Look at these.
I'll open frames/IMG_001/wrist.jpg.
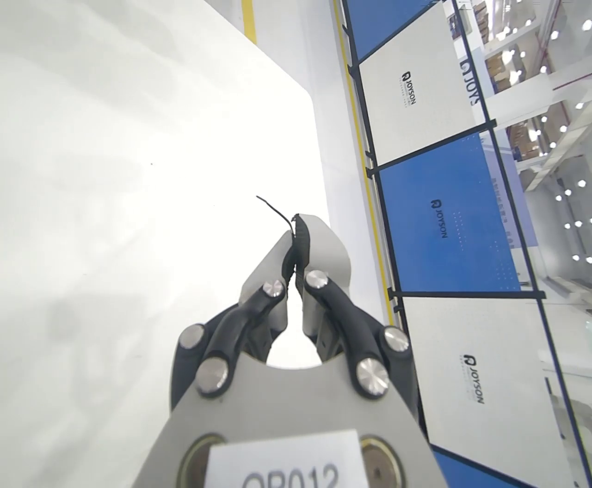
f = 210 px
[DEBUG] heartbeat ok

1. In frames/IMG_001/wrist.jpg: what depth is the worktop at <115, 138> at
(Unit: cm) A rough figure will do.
23
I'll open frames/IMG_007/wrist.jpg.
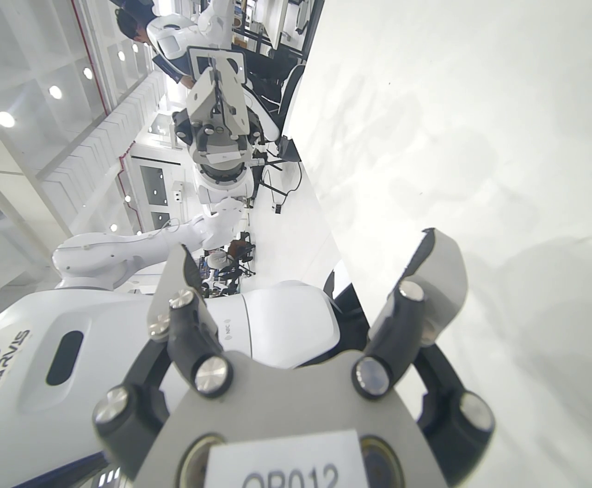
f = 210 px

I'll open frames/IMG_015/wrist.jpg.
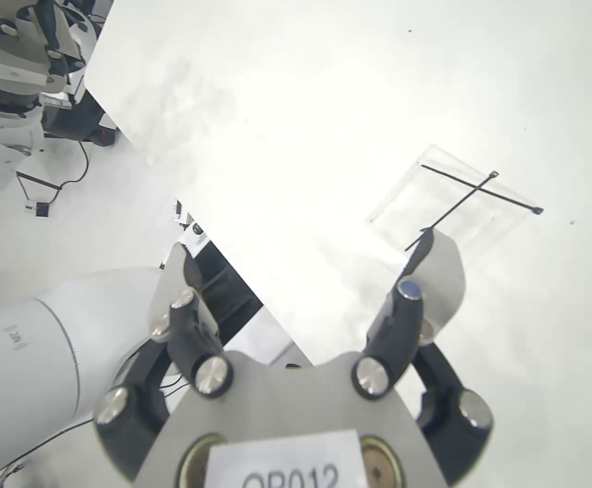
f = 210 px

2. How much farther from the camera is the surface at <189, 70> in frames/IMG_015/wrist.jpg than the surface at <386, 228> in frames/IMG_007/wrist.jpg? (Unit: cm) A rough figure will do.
12
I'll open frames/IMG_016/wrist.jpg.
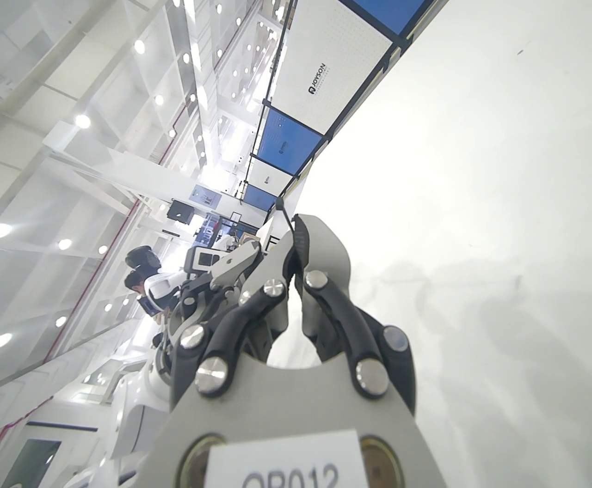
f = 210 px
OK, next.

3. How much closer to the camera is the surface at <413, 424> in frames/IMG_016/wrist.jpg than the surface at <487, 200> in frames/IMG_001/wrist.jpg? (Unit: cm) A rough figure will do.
148
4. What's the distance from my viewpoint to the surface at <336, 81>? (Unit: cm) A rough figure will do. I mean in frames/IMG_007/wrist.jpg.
35
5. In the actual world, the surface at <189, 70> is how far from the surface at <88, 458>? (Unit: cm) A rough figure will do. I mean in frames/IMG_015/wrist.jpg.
266
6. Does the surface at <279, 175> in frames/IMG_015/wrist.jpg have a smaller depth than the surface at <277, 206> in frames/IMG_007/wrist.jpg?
Yes
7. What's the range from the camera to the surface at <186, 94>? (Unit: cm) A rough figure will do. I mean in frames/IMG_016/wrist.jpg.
425
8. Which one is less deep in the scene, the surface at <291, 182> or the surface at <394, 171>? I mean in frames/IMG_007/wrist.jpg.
surface at <394, 171>
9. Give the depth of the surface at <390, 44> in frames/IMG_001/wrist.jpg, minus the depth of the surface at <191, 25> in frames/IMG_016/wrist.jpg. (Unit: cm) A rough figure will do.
-132
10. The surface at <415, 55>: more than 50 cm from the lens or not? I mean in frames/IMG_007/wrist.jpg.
No
